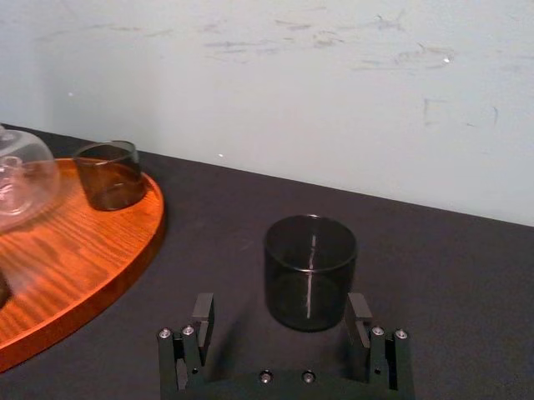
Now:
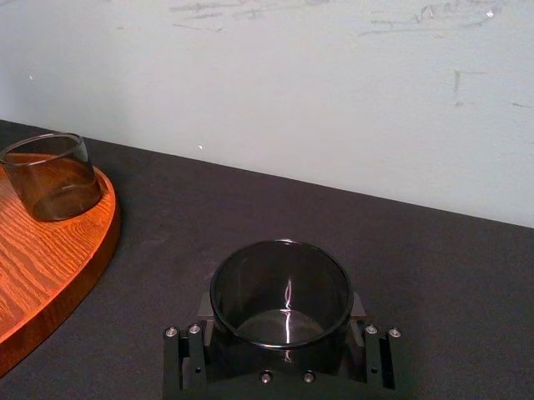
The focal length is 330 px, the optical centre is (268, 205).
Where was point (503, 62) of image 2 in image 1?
[457, 94]
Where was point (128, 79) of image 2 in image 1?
[163, 98]
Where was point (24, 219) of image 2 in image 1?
[85, 209]
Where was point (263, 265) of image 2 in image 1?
[290, 232]
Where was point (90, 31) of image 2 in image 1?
[133, 58]
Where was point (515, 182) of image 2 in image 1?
[471, 182]
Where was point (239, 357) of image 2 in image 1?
[283, 280]
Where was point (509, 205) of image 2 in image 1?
[467, 200]
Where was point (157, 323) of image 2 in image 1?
[208, 279]
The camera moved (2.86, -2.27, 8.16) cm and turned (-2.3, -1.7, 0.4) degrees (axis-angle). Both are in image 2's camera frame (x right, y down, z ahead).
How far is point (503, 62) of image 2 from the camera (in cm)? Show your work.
Match in image 1: (457, 94)
Lens distortion: small
Corrected for the turn = (457, 94) rotated by (2.3, 1.7, -0.4) degrees = (472, 75)
Shift in x = 472 - 503 = -31 px
Pixels from centre = 472 - 268 = 204 px
Depth = (focal length * move right - pixels from centre * move ahead) / shift = (330 * 2.86 - 204 * 8.16) / (-31) = (943.8 - 1664.64) / (-31) = -720.84 / (-31) = 23.3 cm
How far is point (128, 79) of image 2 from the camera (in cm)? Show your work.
Match in image 1: (163, 98)
Lens distortion: small
Corrected for the turn = (163, 98) rotated by (2.3, 1.7, -0.4) degrees = (172, 85)
Shift in x = 172 - 128 = 44 px
Pixels from centre = 172 - 268 = -96 px
Depth = (focal length * move right - pixels from centre * move ahead) / shift = (330 * 2.86 - (-96) * 8.16) / 44 = (943.8 - (-783.36)) / 44 = 1727.16 / 44 = 39.3 cm
